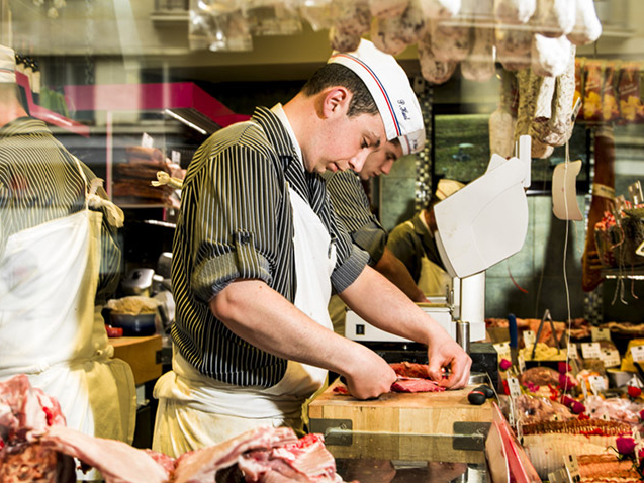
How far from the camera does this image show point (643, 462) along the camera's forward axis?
247 cm

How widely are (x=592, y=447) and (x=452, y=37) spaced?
1783mm

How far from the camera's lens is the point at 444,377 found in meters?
2.26

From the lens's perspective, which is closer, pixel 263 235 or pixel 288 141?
pixel 263 235

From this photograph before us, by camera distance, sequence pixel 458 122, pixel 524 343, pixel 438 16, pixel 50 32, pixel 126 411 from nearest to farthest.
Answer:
pixel 438 16 < pixel 50 32 < pixel 126 411 < pixel 524 343 < pixel 458 122

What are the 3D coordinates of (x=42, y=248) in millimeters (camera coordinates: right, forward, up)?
(-760, 1841, -18)

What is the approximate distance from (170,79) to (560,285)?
5015 mm

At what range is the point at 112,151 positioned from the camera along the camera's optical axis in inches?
96.5

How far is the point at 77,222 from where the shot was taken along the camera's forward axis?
2079mm

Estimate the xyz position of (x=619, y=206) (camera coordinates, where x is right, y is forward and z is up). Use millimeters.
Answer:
(1878, 4420, 221)

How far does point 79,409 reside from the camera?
6.79 ft

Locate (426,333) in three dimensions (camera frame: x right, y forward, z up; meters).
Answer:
(0.37, 2.44, -0.33)

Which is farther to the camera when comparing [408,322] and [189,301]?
[408,322]

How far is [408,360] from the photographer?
2.65 meters

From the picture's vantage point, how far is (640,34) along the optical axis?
3.03m

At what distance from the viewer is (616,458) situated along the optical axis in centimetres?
257

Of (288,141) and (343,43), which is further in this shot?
(288,141)

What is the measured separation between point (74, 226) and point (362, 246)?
178cm

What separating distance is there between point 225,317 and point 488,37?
1.00 meters

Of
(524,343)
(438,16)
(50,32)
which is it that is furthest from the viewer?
(524,343)

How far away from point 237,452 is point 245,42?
3.56 feet

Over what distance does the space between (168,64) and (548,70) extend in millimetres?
1089

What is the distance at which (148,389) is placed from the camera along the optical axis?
2.89m
